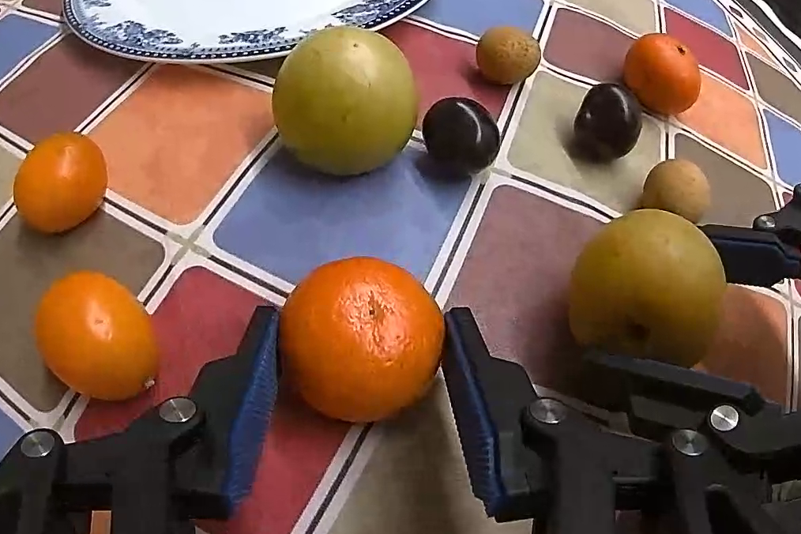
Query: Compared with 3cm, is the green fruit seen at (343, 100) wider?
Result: yes
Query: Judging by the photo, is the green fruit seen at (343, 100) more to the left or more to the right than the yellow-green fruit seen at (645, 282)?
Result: left
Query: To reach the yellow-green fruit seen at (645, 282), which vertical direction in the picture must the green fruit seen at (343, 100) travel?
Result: down
